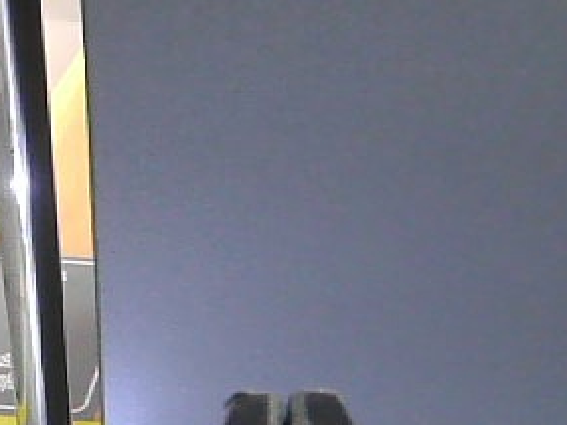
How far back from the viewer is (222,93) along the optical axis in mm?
499

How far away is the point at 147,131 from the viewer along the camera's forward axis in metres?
0.511

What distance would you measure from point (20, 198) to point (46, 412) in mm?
275

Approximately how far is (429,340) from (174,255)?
0.156m

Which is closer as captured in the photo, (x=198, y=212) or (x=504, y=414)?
(x=198, y=212)

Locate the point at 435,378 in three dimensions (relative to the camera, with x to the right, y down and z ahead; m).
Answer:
(0.091, 0.099, 0.583)

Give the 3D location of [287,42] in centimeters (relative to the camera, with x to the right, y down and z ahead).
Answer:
(0.2, -8.4, 48.5)

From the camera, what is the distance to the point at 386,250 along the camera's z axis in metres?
0.541

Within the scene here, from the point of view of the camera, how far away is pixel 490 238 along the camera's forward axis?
0.535 meters

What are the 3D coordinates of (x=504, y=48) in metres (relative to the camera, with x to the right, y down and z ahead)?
(0.109, -0.081, 0.482)

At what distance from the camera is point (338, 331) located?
1.865ft

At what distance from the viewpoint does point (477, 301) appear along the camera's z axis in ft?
1.821

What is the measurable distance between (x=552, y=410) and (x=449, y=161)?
0.182 meters

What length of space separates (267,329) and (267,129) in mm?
127

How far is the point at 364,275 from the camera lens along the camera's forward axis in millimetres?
549

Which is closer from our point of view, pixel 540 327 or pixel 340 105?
pixel 340 105

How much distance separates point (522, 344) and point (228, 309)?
0.172m

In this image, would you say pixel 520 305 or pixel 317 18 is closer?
pixel 317 18

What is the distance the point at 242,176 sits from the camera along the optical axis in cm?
52.2

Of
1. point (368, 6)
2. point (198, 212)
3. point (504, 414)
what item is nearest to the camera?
point (368, 6)

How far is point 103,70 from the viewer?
49.6 centimetres

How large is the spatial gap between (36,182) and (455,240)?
1.827ft

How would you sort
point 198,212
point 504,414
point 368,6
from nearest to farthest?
1. point 368,6
2. point 198,212
3. point 504,414
